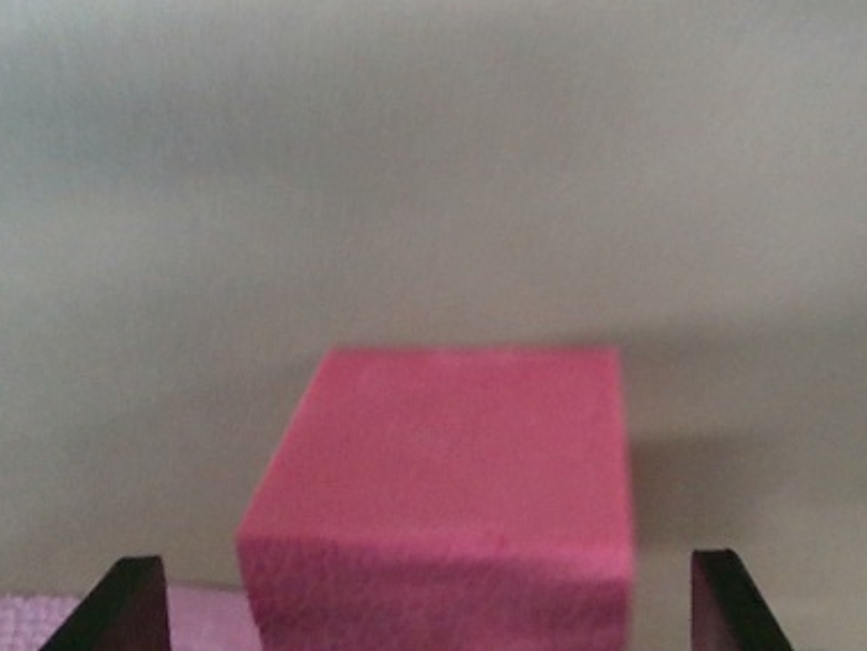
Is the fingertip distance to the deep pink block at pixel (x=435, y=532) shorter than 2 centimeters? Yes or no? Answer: no
